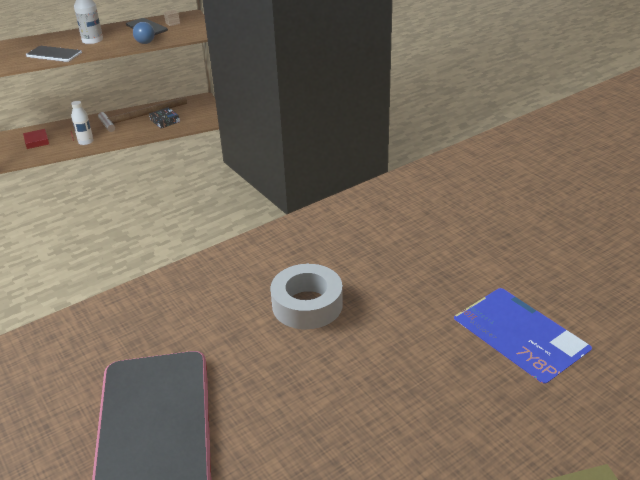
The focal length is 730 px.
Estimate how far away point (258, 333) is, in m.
0.55
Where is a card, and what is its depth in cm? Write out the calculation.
Pixel: (523, 335)
Endpoints: (474, 303), (568, 365)
Span in the image = sqrt((568 - 474)^2 + (365 - 303)^2) = 113 px
Actual span: about 8.4 cm
Distance from the camera = focal length * actual span / span in the image = 730 * 8.4 / 113 = 54.3 cm
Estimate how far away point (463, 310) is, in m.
0.56
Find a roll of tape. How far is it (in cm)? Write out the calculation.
Pixel: (306, 309)
Endpoints: (271, 296), (342, 296)
Span in the image = 342 - 271 = 71 px
Actual span: about 5.3 cm
Distance from the camera = focal length * actual span / span in the image = 730 * 5.3 / 71 = 54.5 cm
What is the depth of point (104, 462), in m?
0.45
